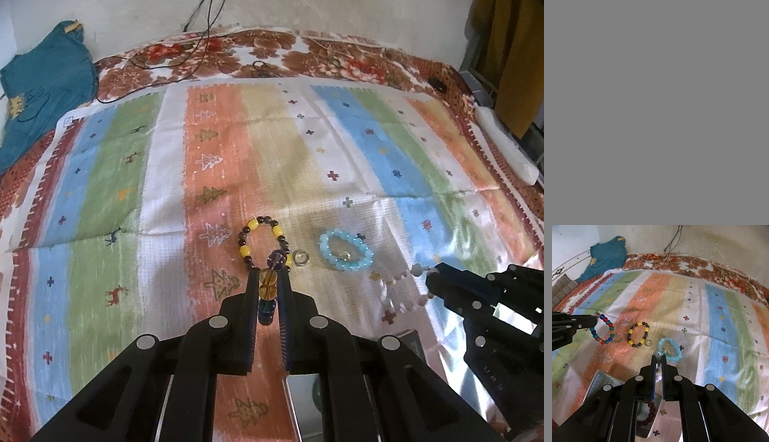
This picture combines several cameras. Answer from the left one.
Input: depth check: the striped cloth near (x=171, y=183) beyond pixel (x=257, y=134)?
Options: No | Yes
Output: No
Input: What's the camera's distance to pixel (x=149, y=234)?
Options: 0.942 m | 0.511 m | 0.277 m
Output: 0.277 m
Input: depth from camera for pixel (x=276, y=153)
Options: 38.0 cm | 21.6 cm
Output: 38.0 cm
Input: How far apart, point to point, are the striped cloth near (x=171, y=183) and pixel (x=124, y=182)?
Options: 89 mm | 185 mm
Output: 89 mm
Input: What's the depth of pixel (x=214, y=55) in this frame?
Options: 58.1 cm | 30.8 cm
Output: 58.1 cm
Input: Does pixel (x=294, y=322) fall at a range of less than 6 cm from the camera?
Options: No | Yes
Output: No
